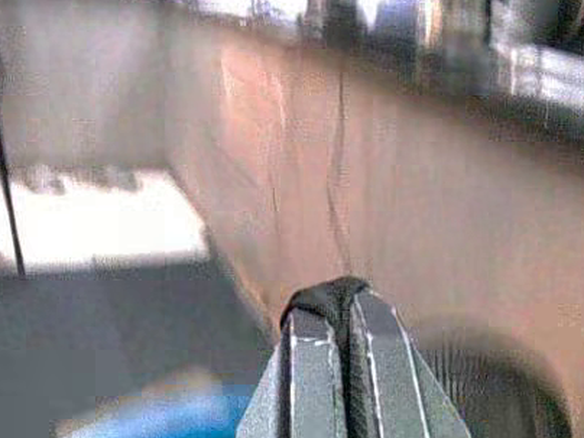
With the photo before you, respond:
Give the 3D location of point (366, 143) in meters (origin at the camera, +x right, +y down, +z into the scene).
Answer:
(0.123, -0.126, 0.994)

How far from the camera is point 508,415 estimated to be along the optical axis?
659mm

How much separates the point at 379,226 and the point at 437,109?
21.8 cm

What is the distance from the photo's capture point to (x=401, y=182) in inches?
36.72

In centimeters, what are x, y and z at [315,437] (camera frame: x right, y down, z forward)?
(0.3, 2.7, 7.2)

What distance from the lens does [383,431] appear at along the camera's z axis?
0.073 metres

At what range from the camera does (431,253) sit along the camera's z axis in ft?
2.926

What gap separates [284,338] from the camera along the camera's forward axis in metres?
0.090

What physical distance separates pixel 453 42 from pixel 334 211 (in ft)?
1.321

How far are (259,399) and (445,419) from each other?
2.5cm

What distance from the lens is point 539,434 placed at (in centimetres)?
65.7

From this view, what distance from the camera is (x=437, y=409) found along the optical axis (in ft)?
0.255

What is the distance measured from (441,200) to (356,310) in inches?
31.59

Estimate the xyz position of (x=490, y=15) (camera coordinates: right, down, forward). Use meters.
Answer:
(0.384, -0.395, 1.163)

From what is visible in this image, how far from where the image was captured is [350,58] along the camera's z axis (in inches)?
38.97

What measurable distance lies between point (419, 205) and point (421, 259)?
8.2 centimetres

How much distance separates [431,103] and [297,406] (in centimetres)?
84.5

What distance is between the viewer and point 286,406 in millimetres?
76
